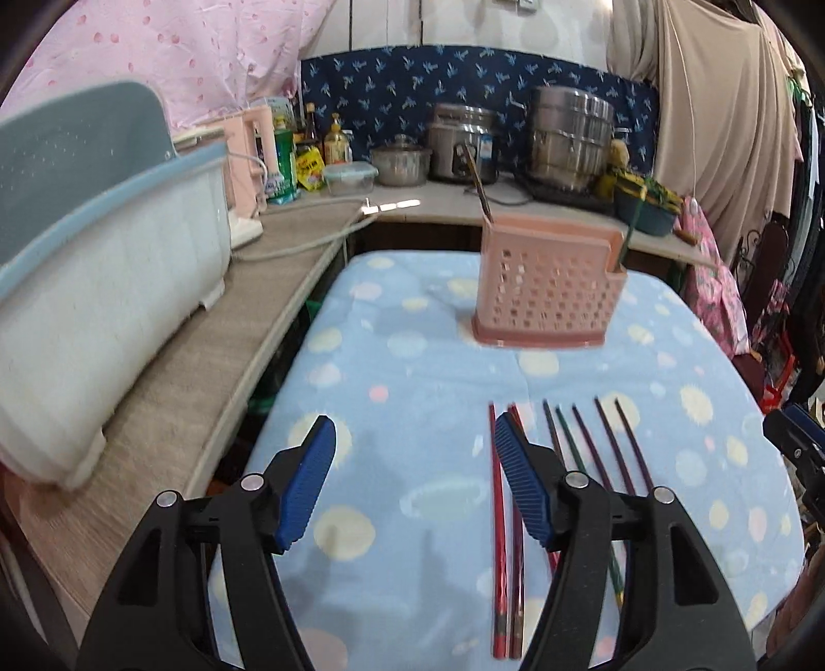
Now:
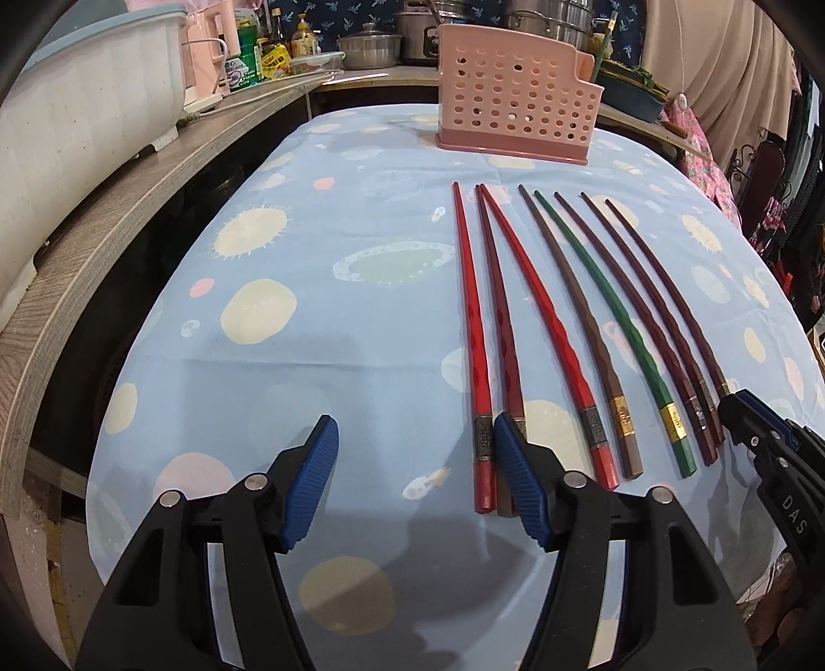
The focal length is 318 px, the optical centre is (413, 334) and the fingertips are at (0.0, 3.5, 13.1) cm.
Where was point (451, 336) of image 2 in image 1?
[484, 561]
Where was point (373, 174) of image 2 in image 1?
[421, 386]
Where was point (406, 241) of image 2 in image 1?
[453, 477]
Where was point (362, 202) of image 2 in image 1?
[415, 426]
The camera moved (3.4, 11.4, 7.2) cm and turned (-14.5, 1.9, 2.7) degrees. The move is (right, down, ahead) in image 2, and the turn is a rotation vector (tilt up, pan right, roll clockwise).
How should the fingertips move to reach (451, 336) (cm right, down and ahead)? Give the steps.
Match in image 1: (484, 561)
Lens distortion: too large to triangulate
Depth ≈ 15.5 cm
Right of the camera = (x − centre x) × depth ÷ focal length = (451 − 413) × 15.5 ÷ 318 = 1.9 cm
Down from the camera = (y − centre y) × depth ÷ focal length = (336 − 334) × 15.5 ÷ 318 = 0.1 cm
Offset = (right, down, depth) − fingertips = (1.9, 0.1, 15.5) − (0.0, 3.5, 13.1) = (1.9, -3.4, 2.4) cm
Would closing now pinch that exact spot? no
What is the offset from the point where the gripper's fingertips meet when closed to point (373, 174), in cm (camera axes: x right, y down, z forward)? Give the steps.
Match in image 1: (421, 386)
Lens distortion: too large to triangulate
Depth ≈ 26.3 cm
Right of the camera ≈ -3.7 cm
Down from the camera ≈ -14.7 cm
Offset = (right, down, depth) − fingertips = (-3.7, -14.7, 26.3) − (0.0, 3.5, 13.1) = (-3.7, -18.2, 13.2) cm
Would closing now pinch that exact spot? no
